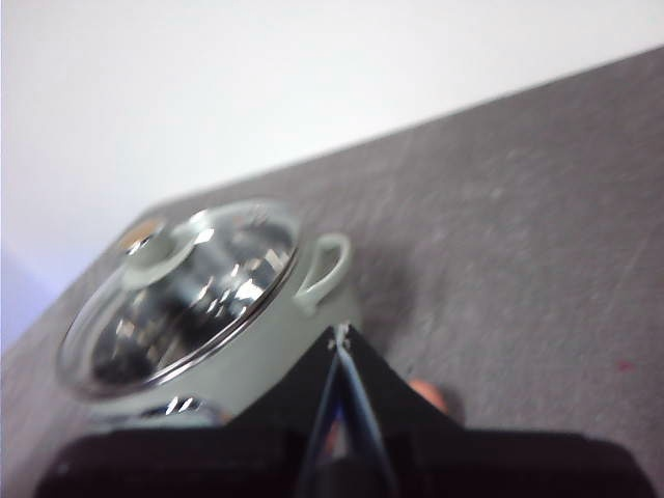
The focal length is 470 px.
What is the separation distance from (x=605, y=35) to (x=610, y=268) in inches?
16.66

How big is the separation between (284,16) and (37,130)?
64.9cm

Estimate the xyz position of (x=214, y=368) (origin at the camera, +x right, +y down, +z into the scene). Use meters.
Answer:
(-0.085, 0.082, 0.317)

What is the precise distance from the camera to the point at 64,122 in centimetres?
99.4

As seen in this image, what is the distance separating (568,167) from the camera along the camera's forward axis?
1.692 ft

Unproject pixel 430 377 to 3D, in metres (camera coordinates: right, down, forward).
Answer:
(0.074, 0.107, 0.387)

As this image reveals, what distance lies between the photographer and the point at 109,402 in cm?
32.9

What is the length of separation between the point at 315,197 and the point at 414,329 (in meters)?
0.364

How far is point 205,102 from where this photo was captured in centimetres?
88.0

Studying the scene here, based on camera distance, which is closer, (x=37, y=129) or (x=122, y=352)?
(x=122, y=352)

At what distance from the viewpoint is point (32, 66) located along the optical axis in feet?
3.010

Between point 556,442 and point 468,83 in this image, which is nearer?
point 556,442

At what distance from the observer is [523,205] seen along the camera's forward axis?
1.645ft

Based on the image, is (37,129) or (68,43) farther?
(37,129)

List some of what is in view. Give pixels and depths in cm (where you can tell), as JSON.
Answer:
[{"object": "pot", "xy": [271, 363], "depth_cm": 33.7}, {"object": "lid", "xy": [182, 296]}]

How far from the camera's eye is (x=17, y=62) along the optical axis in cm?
91.8

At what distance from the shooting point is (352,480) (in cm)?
10.0

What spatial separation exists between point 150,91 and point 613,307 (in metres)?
0.851
